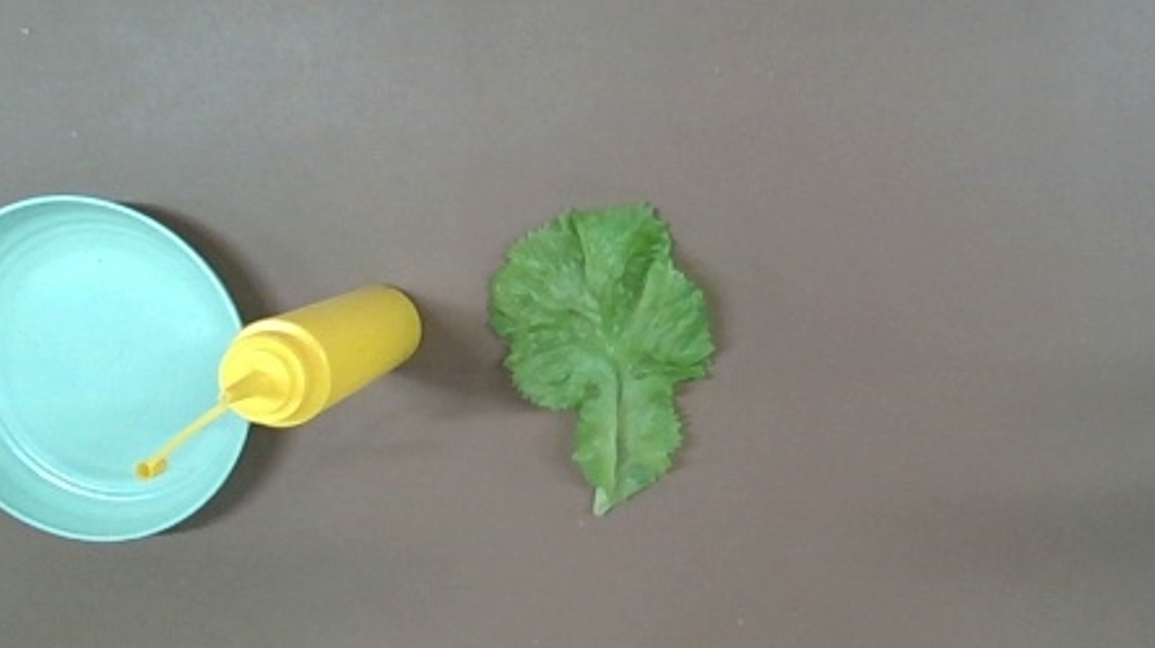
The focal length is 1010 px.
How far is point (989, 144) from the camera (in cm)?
52.6
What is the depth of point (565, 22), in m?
0.533
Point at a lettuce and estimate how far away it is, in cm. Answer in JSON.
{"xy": [604, 339], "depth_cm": 54.5}
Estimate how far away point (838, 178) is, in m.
0.535
